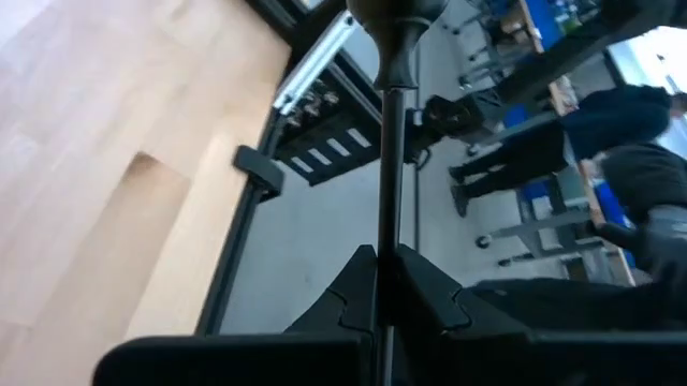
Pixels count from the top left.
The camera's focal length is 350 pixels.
pixel [506, 243] camera depth (centimeters)	389.3
distance camera to pixel [527, 318] (centimeters)	51.3
shallower of pixel [264, 116] and pixel [188, 99]	pixel [188, 99]
pixel [499, 41] depth from viewpoint (centimeters)	462.0
farther of pixel [123, 71] and pixel [103, 233]	pixel [123, 71]
dist pixel [499, 41] to pixel [188, 99] (centimeters)	523.3
